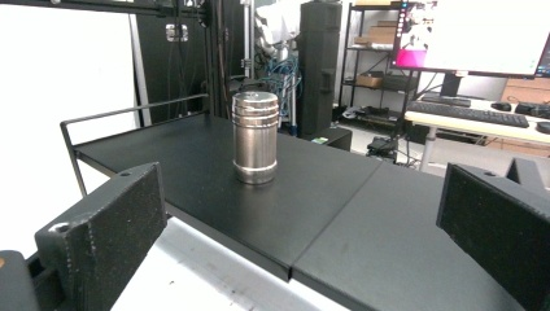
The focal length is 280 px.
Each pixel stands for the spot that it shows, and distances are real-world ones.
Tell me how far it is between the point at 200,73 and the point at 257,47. Roughly 2.3 feet.
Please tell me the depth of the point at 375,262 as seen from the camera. Roughly 0.6 feet.
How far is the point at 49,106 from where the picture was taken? Roughly 4.7 feet.
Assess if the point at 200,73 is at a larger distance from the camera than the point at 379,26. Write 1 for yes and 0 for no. 0
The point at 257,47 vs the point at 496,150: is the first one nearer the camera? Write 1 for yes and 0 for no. 0
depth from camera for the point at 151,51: Roughly 6.0 feet.
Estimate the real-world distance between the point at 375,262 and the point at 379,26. Roughly 9.9 feet.
